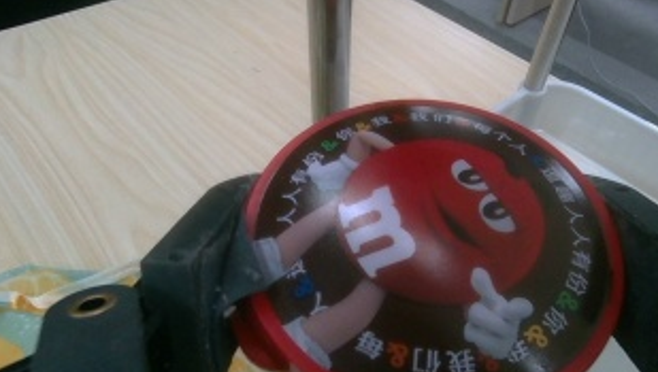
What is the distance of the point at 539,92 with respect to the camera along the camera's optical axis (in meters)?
0.272

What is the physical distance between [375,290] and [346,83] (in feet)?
0.276

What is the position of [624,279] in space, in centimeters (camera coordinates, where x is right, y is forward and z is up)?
(5.1, 7.6, -1.6)

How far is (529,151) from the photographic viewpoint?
0.087m

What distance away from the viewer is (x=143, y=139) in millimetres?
348

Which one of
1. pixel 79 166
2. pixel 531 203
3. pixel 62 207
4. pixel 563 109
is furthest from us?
pixel 79 166

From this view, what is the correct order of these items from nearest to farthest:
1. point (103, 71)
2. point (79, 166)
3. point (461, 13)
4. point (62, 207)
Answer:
point (62, 207) < point (79, 166) < point (103, 71) < point (461, 13)

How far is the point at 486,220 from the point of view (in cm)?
7.8

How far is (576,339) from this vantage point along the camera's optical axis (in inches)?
2.64

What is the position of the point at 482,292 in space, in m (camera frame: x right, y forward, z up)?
(0.024, 0.071, -0.017)

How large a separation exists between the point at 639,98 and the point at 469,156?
1.634m

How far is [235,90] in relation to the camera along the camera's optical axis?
1.269 ft

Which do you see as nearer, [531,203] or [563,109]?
[531,203]

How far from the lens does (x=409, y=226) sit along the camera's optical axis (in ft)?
0.254

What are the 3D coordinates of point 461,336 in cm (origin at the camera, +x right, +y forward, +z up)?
(1.9, 6.7, -2.2)

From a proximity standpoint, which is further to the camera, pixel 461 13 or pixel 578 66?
pixel 461 13

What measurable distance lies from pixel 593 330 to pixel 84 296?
0.075 meters

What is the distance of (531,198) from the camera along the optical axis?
81 millimetres

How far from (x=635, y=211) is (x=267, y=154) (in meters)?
0.280

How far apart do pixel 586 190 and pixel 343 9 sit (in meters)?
0.077

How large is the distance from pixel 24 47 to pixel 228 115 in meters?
0.206

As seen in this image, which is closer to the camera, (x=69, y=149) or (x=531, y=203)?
(x=531, y=203)

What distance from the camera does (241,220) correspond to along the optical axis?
3.26 inches
